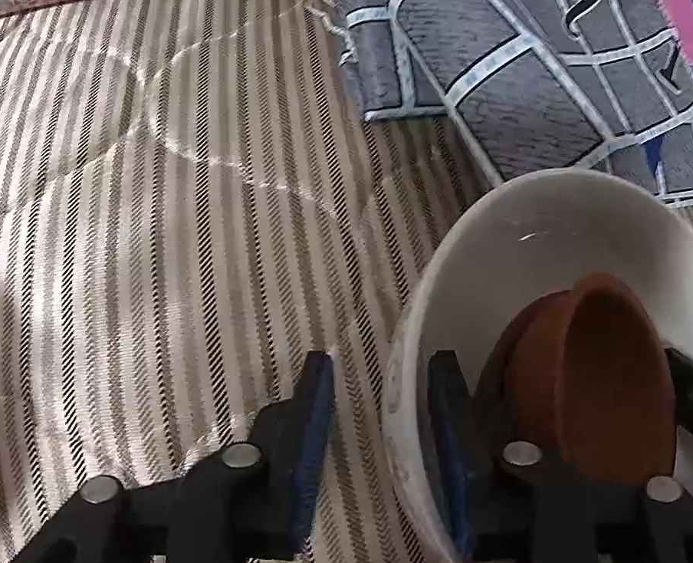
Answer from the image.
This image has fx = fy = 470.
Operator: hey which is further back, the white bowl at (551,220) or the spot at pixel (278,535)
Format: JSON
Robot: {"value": "white bowl at (551,220)"}
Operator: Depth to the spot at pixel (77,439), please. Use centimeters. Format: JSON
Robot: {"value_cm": 12.0}
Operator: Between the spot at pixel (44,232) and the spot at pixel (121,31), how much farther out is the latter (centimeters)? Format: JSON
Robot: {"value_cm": 3.5}
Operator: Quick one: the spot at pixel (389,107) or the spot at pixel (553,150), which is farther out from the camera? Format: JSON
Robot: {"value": "spot at pixel (389,107)"}
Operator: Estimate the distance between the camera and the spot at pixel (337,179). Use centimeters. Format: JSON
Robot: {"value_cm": 16.9}
